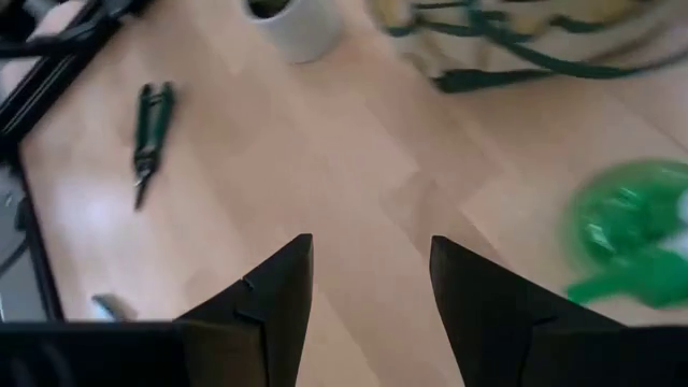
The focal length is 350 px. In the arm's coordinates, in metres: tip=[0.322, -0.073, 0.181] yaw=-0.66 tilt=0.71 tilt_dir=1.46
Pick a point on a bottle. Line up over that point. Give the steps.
Bottle: at (634, 231)
Where the gripper would land: (453, 264)
Offset right in the picture ≈ 0.119 m
Offset up in the picture ≈ 0.021 m
Picture right, in the arm's axes = (cos(yaw), sin(yaw)) = (cos(-0.66), sin(-0.66)) = (0.790, -0.613)
Picture up, in the arm's axes = (-sin(yaw), cos(yaw)) = (0.613, 0.790)
Move = offset right × picture right + offset up × picture up = 0.119 × (0.790, -0.613) + 0.021 × (0.613, 0.790) = (0.107, -0.056) m
New position = tip + move = (0.322, -0.073) + (0.107, -0.056) = (0.429, -0.129) m
Length of the move = √(0.107² + (-0.056)²) = 0.121 m
Already lined up (within 0.02 m)? 0.121 ≥ 0.02, so no
